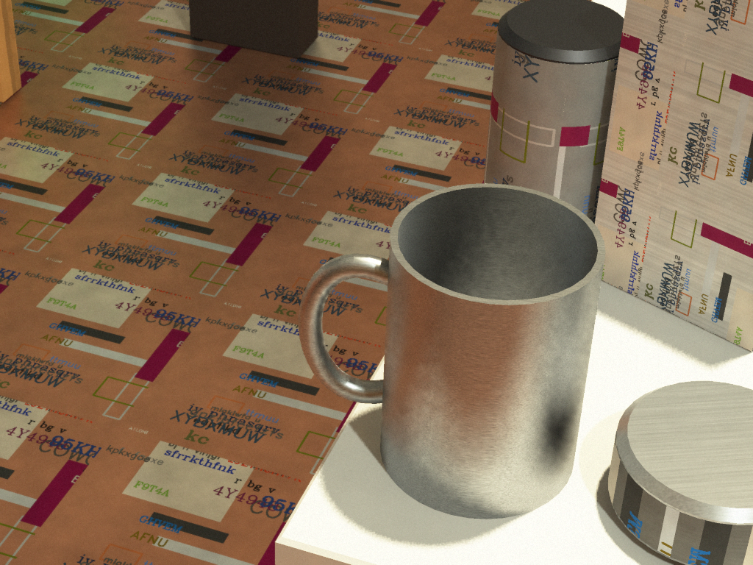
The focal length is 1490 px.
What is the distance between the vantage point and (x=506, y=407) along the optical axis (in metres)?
0.58

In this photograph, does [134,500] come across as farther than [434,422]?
Yes

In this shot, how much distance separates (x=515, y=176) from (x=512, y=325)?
0.635ft

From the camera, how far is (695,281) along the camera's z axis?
712 millimetres

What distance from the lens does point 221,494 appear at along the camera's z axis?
1782 millimetres

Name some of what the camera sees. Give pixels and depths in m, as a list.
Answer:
- mug [473, 357]: 0.565 m

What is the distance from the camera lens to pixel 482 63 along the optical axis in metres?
2.71

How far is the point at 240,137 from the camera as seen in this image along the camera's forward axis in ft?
8.09

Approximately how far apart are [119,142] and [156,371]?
1.974 ft

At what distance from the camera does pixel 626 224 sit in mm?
725

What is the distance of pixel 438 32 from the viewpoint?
280.4cm

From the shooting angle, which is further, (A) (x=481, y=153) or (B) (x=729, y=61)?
(A) (x=481, y=153)

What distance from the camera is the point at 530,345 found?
0.56 metres

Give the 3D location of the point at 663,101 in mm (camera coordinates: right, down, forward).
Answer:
(131, -82, 679)

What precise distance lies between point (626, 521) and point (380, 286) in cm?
153.8

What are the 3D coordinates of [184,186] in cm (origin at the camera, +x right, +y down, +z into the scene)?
(-30.1, -15.1, 233.6)

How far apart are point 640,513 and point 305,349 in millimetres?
152
